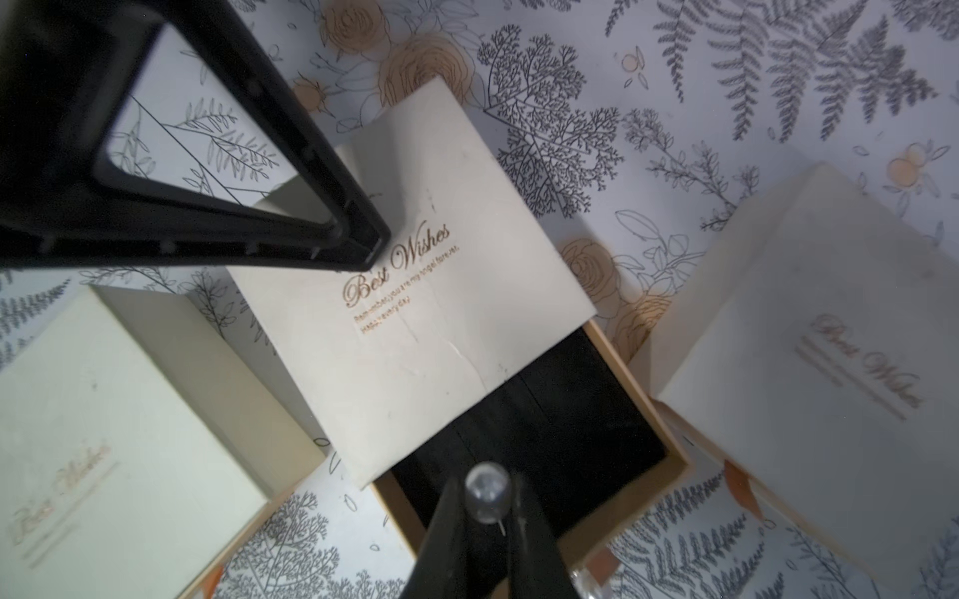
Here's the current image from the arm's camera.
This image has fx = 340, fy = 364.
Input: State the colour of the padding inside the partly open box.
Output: The padding inside the partly open box is black.
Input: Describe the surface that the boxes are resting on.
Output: The boxes rest on a white surface printed with dark ferns and branches and peach-coloured flowers.
Input: How wide is the item at (487, 493), for grasping purposes? I need it in meters. A rough figure will do. Just the number.
Output: 0.01
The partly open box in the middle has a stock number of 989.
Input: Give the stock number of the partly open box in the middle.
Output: The stock number of the partly open box in the middle is 989.
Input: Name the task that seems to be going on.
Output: Handling a small shiny item at an open gift box
